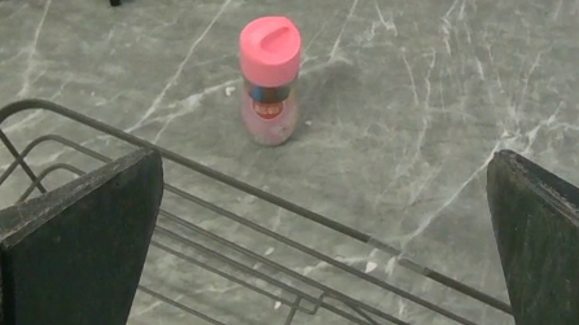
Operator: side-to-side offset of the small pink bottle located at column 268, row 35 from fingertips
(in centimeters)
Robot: Left by 4.6 cm.
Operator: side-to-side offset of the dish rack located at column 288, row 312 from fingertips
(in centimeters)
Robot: Left by 3.6 cm.
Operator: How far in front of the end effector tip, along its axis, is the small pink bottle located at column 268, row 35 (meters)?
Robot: 0.188 m.
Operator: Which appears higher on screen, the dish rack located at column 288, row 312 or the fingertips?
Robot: The fingertips.
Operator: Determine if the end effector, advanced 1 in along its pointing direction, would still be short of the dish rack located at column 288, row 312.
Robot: Yes.
